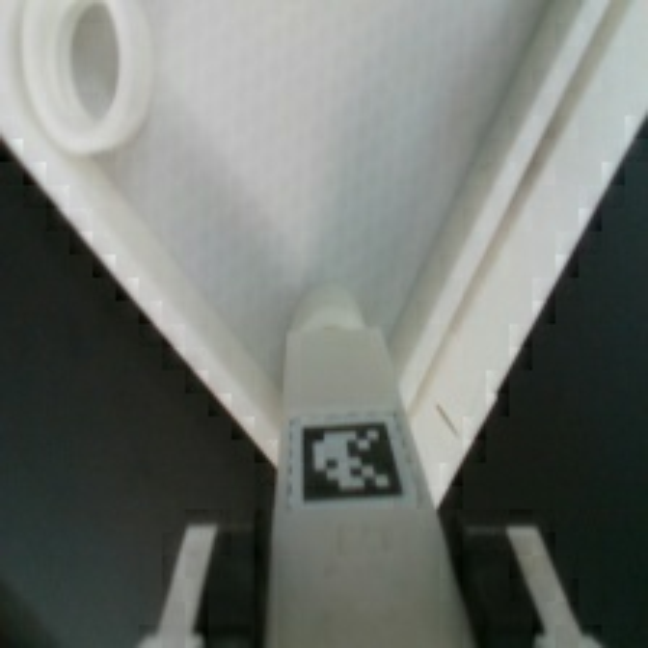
Do you see a round socket anywhere? (Y/N)
=> Y
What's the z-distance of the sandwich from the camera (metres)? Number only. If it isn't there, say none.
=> none
